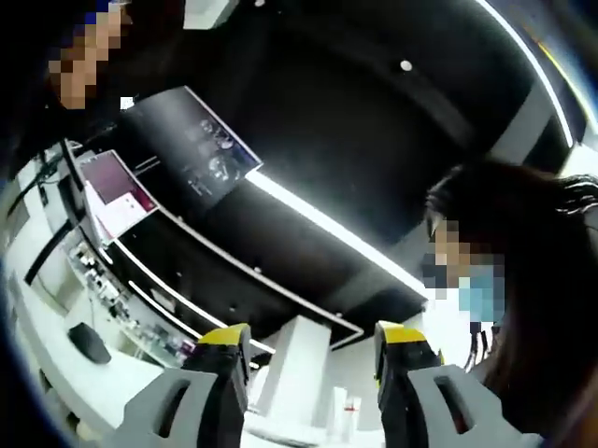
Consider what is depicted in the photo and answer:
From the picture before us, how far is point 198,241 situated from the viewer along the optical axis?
3345mm

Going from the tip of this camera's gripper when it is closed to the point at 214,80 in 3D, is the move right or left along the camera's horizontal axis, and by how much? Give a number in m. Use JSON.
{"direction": "left", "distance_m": 0.992}

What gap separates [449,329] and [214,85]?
421.5cm

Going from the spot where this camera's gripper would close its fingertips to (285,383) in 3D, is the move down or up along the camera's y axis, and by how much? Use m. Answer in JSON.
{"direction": "down", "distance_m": 2.226}

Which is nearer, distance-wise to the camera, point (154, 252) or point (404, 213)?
point (404, 213)

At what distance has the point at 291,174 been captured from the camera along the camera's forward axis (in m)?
1.990

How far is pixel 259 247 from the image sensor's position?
3035 mm

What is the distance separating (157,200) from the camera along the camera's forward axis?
9.571ft

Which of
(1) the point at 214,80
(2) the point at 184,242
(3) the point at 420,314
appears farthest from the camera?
(2) the point at 184,242

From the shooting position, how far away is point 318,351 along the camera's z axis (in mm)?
3127

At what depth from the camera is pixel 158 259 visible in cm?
380.8

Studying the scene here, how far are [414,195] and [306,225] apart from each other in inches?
56.48

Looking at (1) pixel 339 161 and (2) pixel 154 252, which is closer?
(1) pixel 339 161

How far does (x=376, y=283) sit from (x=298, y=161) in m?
2.149

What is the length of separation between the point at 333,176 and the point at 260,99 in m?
1.153

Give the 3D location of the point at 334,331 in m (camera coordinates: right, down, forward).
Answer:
(0.530, 2.054, 3.876)

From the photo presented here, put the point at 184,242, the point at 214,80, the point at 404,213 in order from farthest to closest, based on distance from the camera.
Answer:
the point at 184,242, the point at 404,213, the point at 214,80

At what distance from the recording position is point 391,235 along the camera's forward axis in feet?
7.773

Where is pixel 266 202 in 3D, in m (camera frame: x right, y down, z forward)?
(-0.572, -0.453, 2.619)

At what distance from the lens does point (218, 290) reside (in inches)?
154.30

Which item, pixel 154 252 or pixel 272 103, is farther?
pixel 154 252

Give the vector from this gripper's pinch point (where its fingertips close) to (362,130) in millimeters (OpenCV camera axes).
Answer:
(515, -1074, 1563)

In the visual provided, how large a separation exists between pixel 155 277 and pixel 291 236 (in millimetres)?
4037

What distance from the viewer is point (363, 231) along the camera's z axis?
2.409m

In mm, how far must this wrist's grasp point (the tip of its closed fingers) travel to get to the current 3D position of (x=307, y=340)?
3562

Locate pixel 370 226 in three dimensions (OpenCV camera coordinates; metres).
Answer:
(0.751, -0.114, 2.360)

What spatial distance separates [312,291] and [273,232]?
4.056ft
